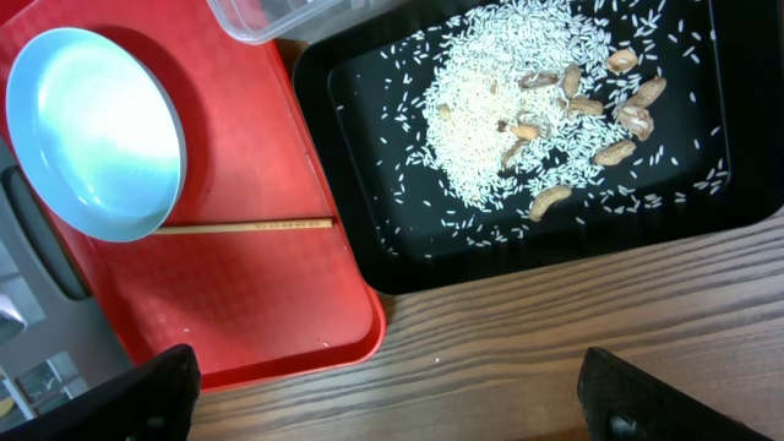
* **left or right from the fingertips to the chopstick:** left
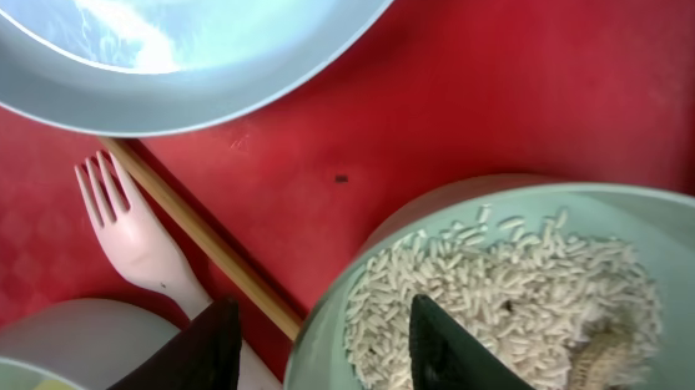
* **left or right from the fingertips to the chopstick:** left
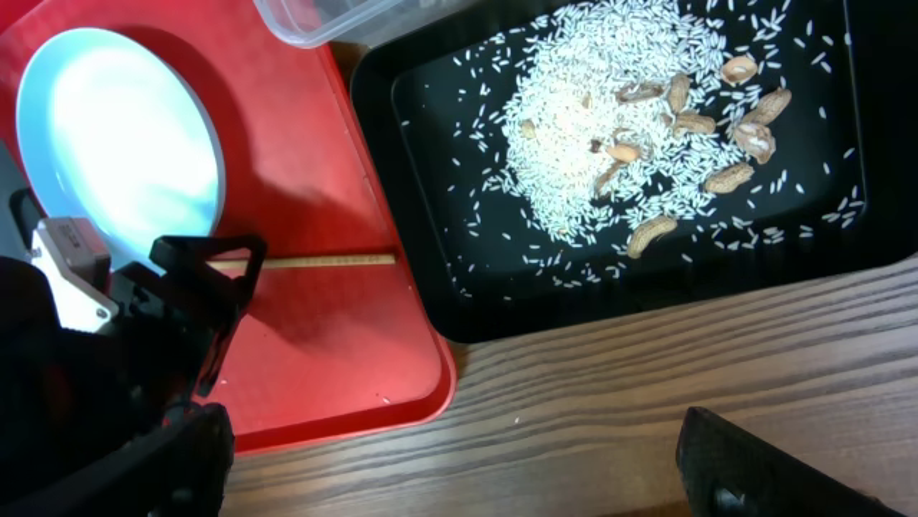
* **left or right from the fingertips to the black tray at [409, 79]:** left
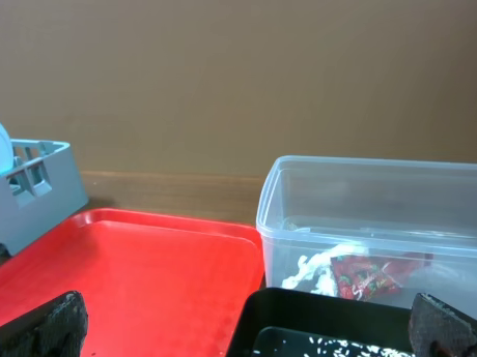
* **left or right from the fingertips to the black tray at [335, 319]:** right
